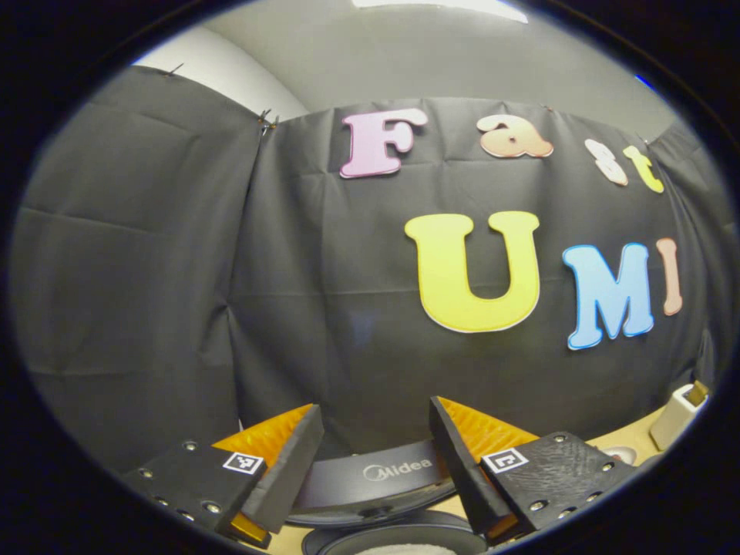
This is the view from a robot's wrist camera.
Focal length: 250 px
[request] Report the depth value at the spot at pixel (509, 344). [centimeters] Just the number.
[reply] 47.4
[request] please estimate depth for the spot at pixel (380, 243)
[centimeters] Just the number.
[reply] 62.1
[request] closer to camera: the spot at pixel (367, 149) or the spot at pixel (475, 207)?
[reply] spot at pixel (475, 207)
